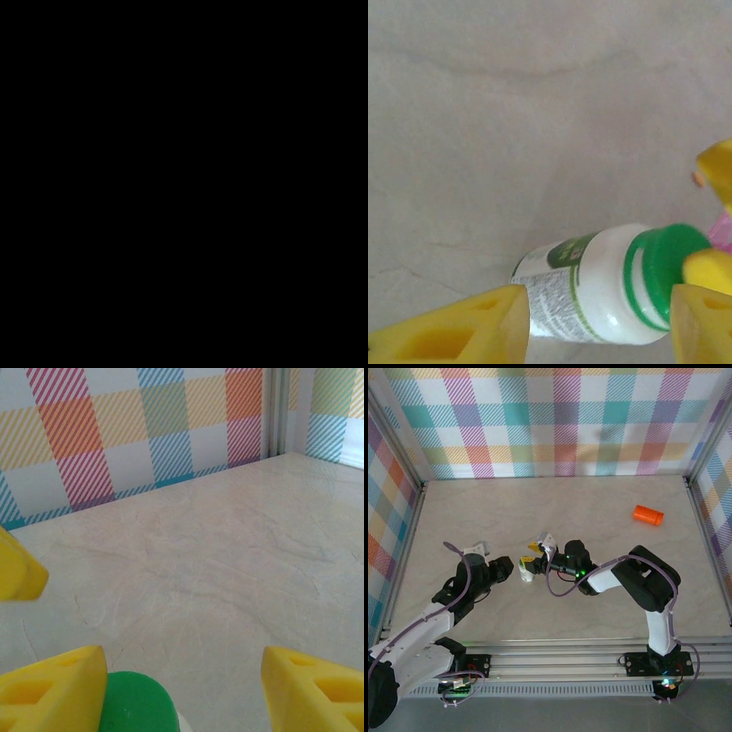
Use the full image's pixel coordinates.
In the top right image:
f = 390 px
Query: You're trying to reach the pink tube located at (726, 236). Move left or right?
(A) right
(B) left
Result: A
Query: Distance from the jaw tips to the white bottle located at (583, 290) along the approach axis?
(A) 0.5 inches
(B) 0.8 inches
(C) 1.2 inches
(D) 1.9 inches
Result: D
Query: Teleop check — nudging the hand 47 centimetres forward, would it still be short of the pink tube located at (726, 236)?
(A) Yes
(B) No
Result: B
